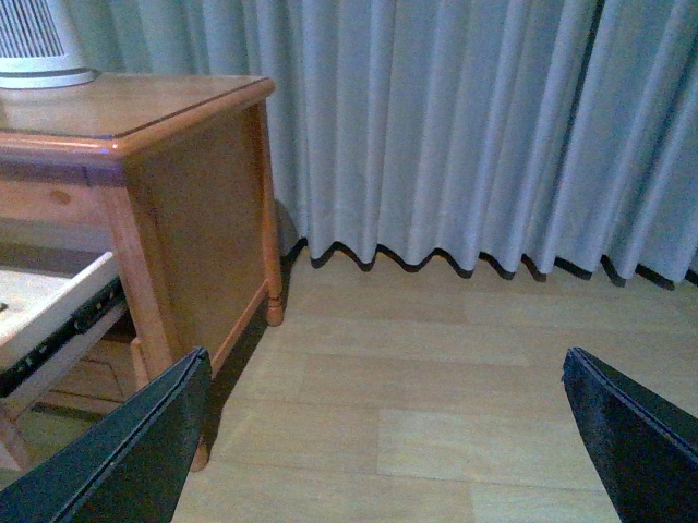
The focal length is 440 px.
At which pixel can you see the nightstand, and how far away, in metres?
(207, 206), 0.562 metres

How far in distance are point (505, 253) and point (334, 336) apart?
0.484m

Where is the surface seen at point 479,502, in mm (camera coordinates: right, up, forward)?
(187, -340, 620)

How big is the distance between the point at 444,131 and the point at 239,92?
1.609 ft

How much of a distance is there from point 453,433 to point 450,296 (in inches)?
15.81

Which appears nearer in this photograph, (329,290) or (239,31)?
(239,31)

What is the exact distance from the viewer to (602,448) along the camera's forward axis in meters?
0.086

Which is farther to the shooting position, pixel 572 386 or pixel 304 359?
pixel 304 359

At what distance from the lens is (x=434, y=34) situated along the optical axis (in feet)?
2.745

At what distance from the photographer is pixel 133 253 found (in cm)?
43.9

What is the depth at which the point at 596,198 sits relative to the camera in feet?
3.331

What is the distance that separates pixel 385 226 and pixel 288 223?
0.244 metres

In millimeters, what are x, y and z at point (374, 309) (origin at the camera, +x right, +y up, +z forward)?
(58, -100, 1006)

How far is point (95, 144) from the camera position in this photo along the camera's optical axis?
1.271ft

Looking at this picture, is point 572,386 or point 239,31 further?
point 239,31

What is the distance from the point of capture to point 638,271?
116.9cm

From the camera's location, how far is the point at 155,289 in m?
0.464

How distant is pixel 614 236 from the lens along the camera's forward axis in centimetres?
109.0
